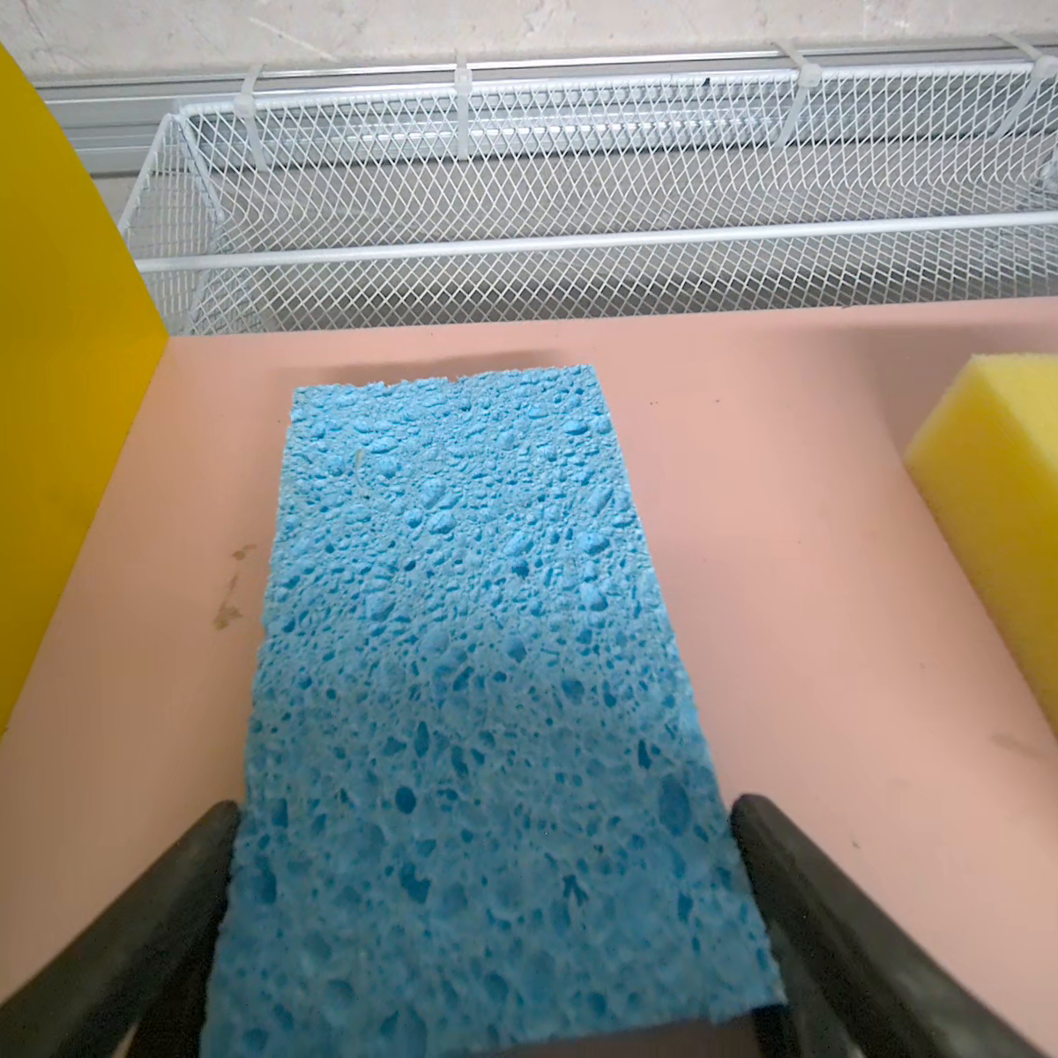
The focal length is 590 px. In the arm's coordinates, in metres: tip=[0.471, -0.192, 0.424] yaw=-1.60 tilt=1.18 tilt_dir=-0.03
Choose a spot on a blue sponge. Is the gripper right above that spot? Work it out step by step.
Blue sponge: at (470, 642)
Going straight down, the gripper lands at: (490, 841)
Error right in the picture ≈ -0.004 m
Error up in the picture ≈ 0.026 m
Picture right, in the arm's axes = (cos(yaw), sin(yaw)) = (cos(-1.60), sin(-1.60)) = (-0.029, -1.000)
Picture up, in the arm's axes = (-sin(yaw), cos(yaw)) = (1.000, -0.029)
Move = error right × picture right + error up × picture up = -0.004 × (-0.029, -1.000) + 0.026 × (1.000, -0.029) = (0.026, 0.003) m
Target = tip + move = (0.471, -0.192) + (0.026, 0.003) = (0.497, -0.189) m
Distance to move = √(0.026² + 0.003²) = 0.026 m
Lined up (within 0.02 m)? 0.026 ≥ 0.02, so no
